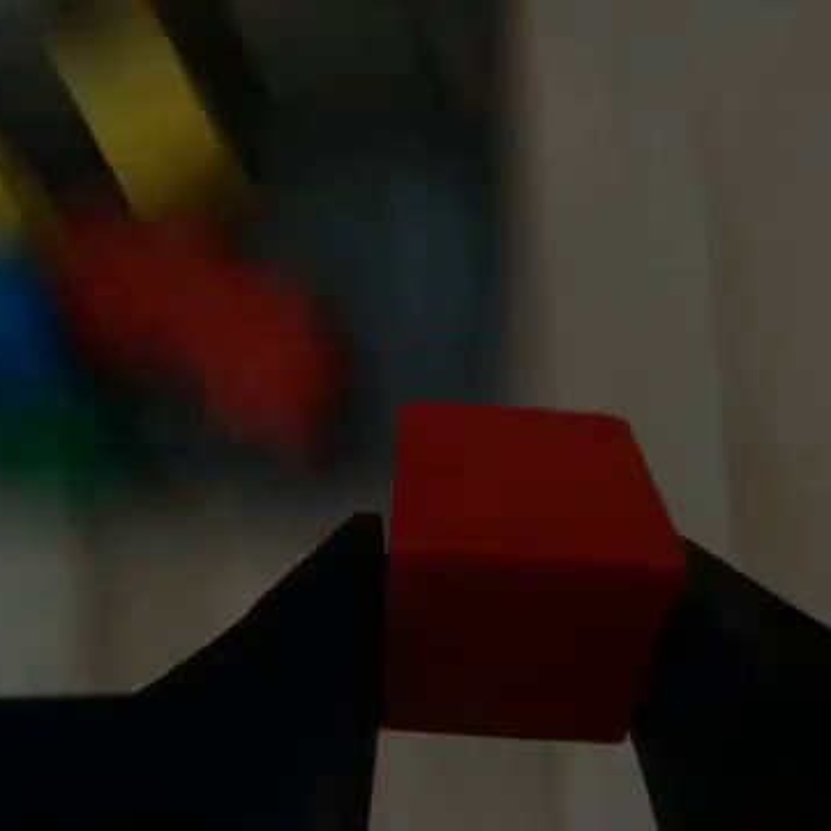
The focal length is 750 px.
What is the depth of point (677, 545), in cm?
8.1
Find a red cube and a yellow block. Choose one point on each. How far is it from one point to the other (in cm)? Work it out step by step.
Red cube: pixel (536, 545), depth ≈ 7.8 cm
Yellow block: pixel (116, 61), depth ≈ 19.3 cm
Gap across the image ≈ 14.2 cm
Depth gap = 19.3 − 7.8 = 11.5 cm
Total distance = √(gap across the image² + depth gap²) = √(14.2² + 11.5²) = 18.3 cm
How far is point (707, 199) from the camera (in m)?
0.21
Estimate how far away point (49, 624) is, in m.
0.22
